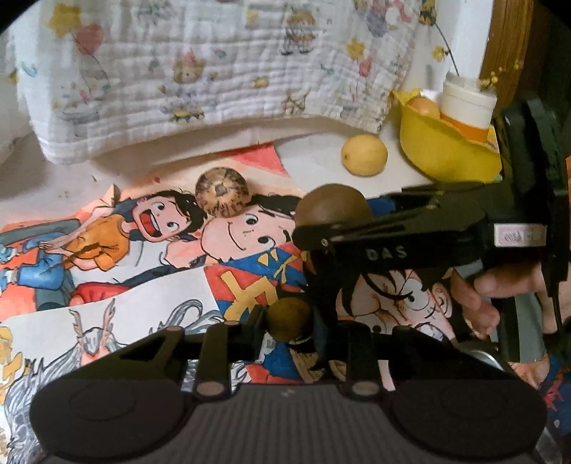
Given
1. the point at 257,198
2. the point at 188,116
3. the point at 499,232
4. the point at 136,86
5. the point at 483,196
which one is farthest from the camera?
the point at 257,198

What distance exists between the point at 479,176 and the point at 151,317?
1.371 ft

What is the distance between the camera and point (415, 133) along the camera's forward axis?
0.310m

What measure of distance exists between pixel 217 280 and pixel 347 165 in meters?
0.219

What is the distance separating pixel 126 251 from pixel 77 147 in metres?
0.105

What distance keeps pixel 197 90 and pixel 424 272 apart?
0.278m

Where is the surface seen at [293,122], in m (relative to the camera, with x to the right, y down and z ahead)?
(0.007, -0.158, 0.308)

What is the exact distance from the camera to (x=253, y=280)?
21.0 centimetres

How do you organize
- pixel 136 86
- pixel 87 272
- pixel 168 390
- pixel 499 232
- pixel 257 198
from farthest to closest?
pixel 257 198, pixel 87 272, pixel 136 86, pixel 499 232, pixel 168 390

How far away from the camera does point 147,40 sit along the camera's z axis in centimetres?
14.5

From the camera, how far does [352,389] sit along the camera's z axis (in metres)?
0.060

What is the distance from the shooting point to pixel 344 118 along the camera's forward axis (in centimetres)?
31.4

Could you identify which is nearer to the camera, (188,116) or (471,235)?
(471,235)

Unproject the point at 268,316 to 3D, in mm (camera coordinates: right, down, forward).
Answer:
(-10, 36, 135)

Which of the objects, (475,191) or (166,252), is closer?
(475,191)

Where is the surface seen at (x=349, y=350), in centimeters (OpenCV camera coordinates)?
(2.1, 3.6, 8.5)

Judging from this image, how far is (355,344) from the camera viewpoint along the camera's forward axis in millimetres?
87

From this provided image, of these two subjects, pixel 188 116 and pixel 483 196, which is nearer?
pixel 483 196

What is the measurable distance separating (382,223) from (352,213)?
0.063 m

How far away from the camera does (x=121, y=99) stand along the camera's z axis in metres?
0.160

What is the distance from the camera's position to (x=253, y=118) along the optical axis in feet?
0.862

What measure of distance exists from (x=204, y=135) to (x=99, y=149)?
4.62 inches

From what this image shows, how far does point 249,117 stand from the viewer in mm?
258
